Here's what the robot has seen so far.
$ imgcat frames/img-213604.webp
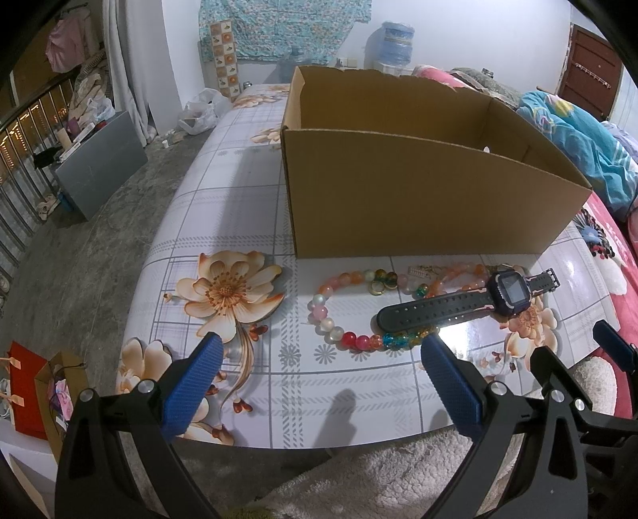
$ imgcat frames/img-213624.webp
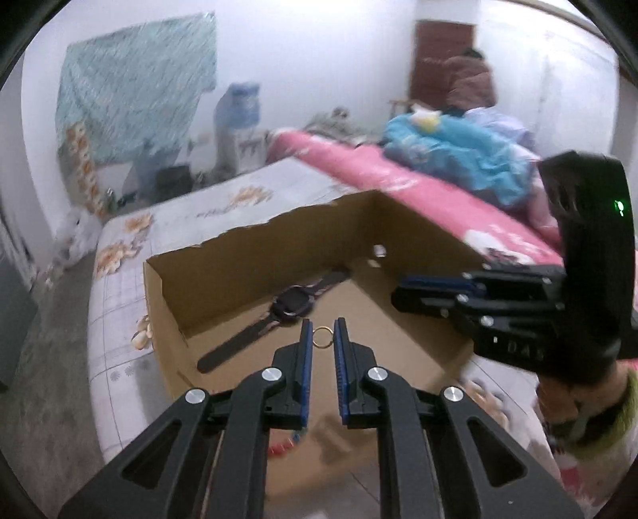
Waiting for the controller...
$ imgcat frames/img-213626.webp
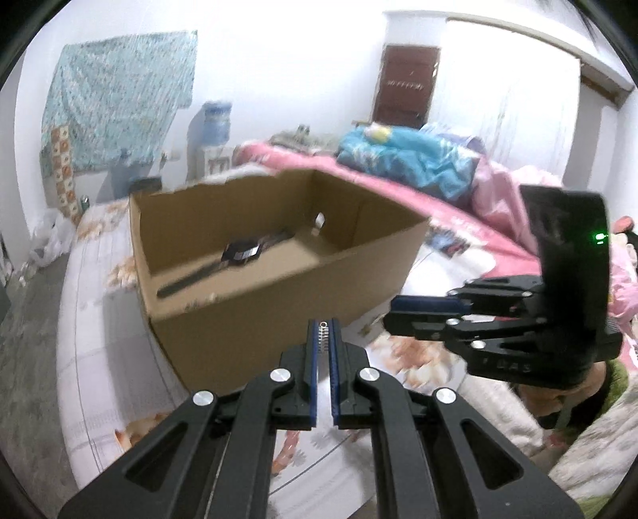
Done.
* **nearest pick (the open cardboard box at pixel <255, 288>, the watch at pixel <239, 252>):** the open cardboard box
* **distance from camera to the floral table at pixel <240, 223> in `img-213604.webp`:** 0.219 m
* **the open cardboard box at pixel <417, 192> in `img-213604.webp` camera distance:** 0.138 m
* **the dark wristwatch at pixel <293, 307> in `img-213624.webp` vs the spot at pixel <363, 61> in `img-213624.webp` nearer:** the dark wristwatch at pixel <293, 307> in `img-213624.webp`
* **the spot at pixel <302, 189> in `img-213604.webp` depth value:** 0.137 m
